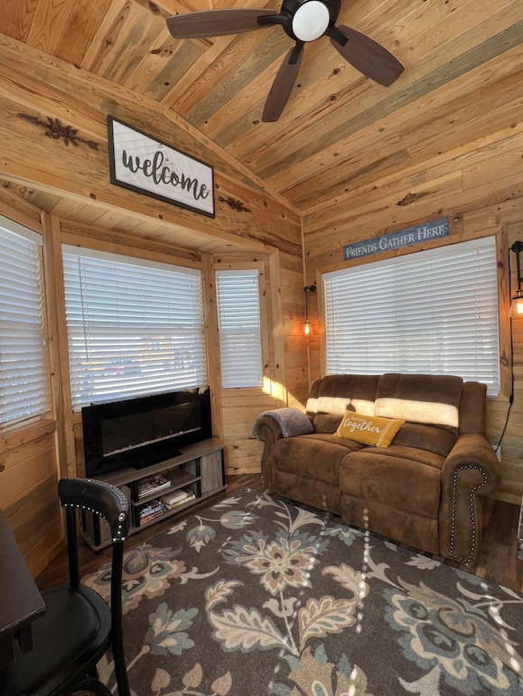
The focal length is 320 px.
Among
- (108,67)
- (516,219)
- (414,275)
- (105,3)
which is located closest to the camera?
(105,3)

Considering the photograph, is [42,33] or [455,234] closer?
[42,33]

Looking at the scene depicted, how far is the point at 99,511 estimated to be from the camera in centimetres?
118

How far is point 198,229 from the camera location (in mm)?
2866

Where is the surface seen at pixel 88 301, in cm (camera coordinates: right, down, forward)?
(-146, -39, 268)

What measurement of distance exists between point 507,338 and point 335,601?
2471mm

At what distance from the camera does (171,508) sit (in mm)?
2717

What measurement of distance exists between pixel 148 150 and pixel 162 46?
0.63m

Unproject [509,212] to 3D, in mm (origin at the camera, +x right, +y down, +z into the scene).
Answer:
(2086, -1136, 2713)

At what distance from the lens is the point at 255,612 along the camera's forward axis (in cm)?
165

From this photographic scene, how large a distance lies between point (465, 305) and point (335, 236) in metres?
1.65

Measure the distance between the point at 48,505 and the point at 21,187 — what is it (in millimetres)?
2178

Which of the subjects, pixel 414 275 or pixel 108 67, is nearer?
pixel 108 67

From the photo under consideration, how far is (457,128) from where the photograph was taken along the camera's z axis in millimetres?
2776

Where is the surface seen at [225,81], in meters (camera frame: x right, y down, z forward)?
(-0.27, -1.98, 2.42)

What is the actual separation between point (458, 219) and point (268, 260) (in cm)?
191

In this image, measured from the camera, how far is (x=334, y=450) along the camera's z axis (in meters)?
2.60

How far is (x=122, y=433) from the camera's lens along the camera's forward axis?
258cm

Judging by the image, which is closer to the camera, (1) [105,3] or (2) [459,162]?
(1) [105,3]

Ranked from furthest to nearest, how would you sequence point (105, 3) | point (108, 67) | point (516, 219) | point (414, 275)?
point (414, 275)
point (516, 219)
point (108, 67)
point (105, 3)

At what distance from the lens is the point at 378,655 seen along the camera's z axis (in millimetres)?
1390

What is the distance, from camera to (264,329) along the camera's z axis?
3683 millimetres

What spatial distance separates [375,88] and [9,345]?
315 cm
